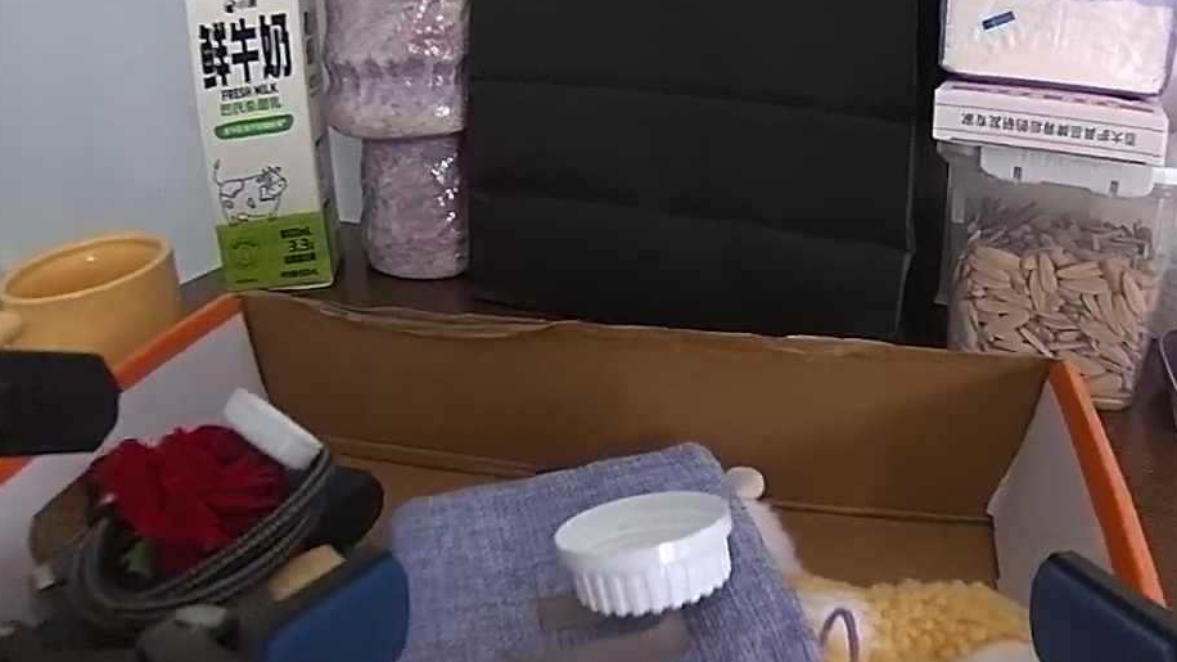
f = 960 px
> If this photo were rotated 180 degrees, which side of the white cap near <641, 554> would the seed jar be on: left or right?
left
> Answer false or true: the yellow plush toy is to the left of the purple cloth pouch.
false
> To give the white cap near <641, 554> more sideways clearance from the seed jar, which way should the white cap near <641, 554> be slid in the image, left or right?
left
> If a pointer landed on the purple cloth pouch when it was meant for the yellow plush toy, which direction would correct it, left or right?
right
> A gripper starting at the camera moves straight at a fixed speed. Which of the seed jar or the yellow plush toy takes less time to reach?
the yellow plush toy
